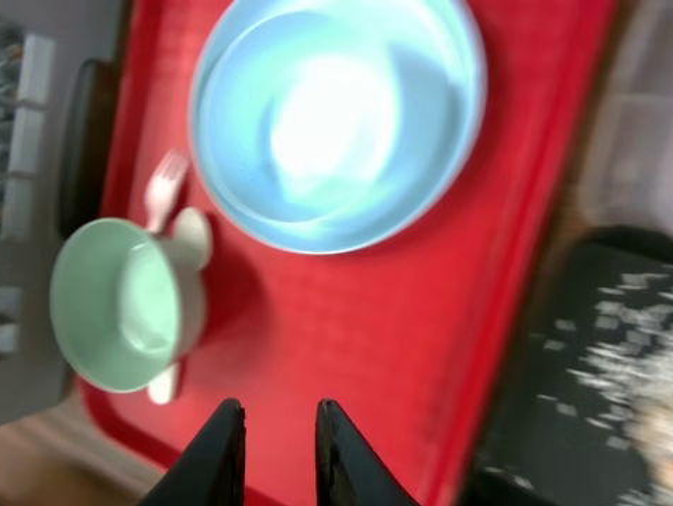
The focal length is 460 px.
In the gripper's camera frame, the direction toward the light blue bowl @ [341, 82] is up.
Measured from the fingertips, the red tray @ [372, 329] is 21.0 cm away.
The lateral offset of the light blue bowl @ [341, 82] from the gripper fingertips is 3.8 cm right.
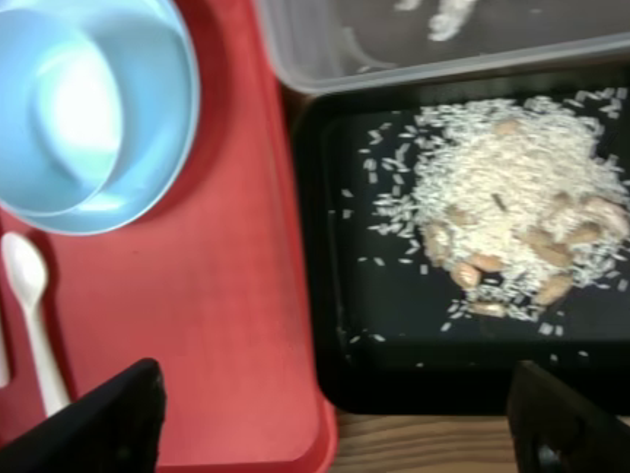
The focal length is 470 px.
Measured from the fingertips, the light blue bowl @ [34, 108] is 32.4 cm away.
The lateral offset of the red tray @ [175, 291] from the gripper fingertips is 11.2 cm left.
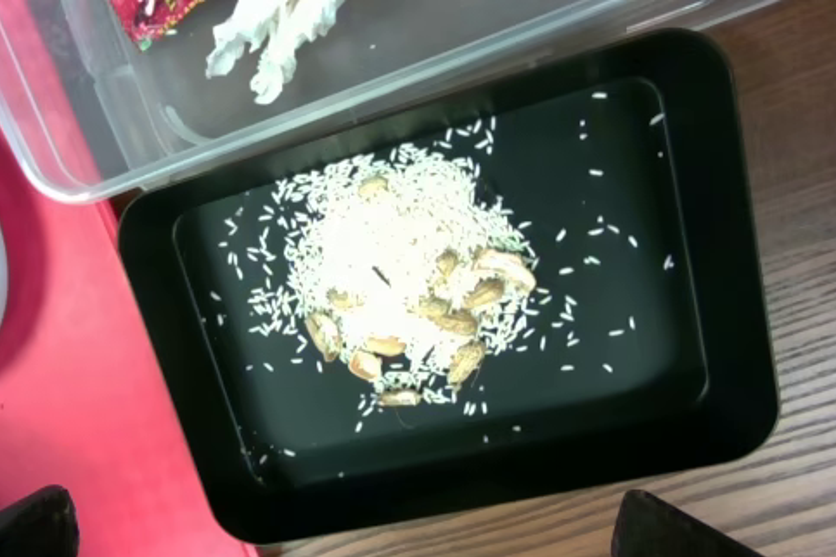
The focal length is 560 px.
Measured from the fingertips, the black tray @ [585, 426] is 23.2 cm away.
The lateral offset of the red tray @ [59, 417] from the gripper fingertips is 17.0 cm left.
